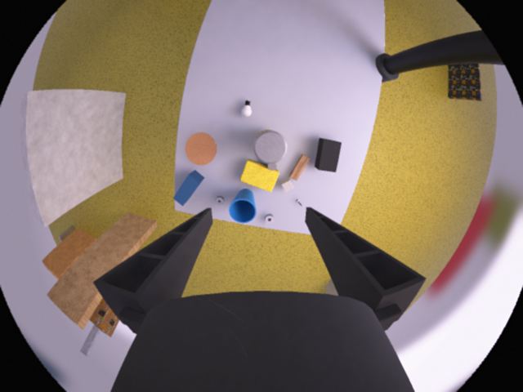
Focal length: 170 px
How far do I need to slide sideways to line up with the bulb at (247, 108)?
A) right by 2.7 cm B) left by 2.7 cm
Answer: B) left by 2.7 cm
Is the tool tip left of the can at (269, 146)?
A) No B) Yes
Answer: B) Yes
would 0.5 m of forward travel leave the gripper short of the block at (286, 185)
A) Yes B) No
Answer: B) No
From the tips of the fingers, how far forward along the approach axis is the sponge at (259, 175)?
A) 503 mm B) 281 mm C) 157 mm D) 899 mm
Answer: B) 281 mm
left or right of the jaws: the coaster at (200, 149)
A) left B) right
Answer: A) left
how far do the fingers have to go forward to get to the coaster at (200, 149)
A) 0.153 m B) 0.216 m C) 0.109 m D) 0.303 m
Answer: D) 0.303 m
